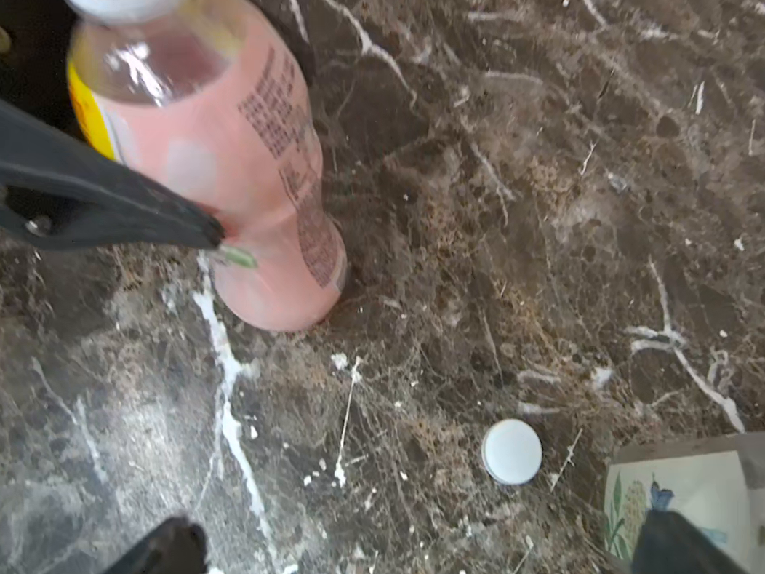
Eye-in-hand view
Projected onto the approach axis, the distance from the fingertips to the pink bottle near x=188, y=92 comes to 7.7 centimetres.
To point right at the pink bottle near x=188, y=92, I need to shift 6.6 centimetres left and 6.7 centimetres up.
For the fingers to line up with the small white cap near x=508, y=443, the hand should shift 4.3 centimetres right.
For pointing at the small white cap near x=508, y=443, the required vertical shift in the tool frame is down.
